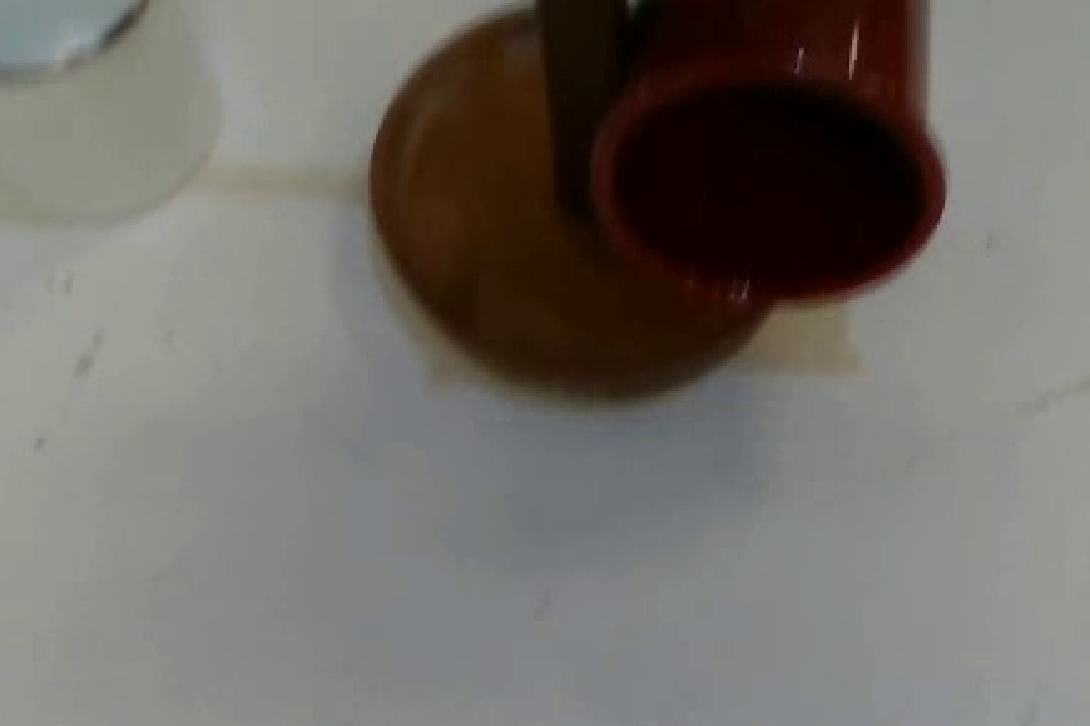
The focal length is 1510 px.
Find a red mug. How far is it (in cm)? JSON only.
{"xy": [768, 168], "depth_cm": 46.3}
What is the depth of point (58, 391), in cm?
49.4
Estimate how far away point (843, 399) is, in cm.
49.9
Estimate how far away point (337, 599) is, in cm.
46.8
